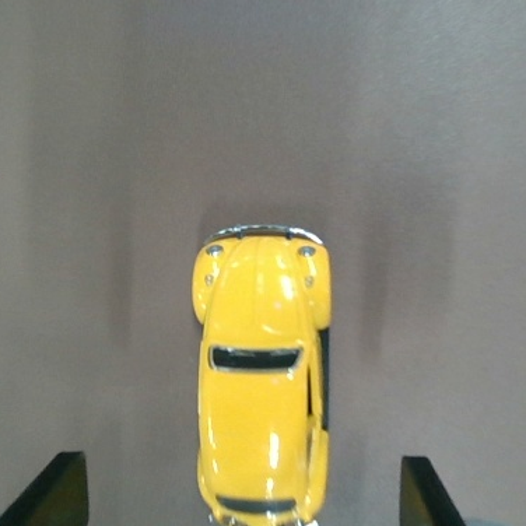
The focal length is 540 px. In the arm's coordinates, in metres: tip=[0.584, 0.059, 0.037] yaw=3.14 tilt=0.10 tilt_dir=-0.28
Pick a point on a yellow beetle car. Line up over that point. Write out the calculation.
Yellow beetle car: at (260, 283)
Where the gripper would land: (249, 466)
Offset right in the picture ≈ 0.004 m
Offset up in the picture ≈ 0.055 m
Picture right, in the arm's axes = (cos(yaw), sin(yaw)) = (cos(3.14), sin(3.14)) = (-1.000, 0.002)
Picture up, in the arm's axes = (-sin(yaw), cos(yaw)) = (-0.002, -1.000)
Move = offset right × picture right + offset up × picture up = 0.004 × (-1.000, 0.002) + 0.055 × (-0.002, -1.000) = (-0.004, -0.055) m
Goal = tip + move = (0.584, 0.059) + (-0.004, -0.055) = (0.580, 0.004) m
Distance to move = √((-0.004)² + (-0.055)²) = 0.055 m
Lined up before moving (within 0.02 m)? 0.055 ≥ 0.02, so no
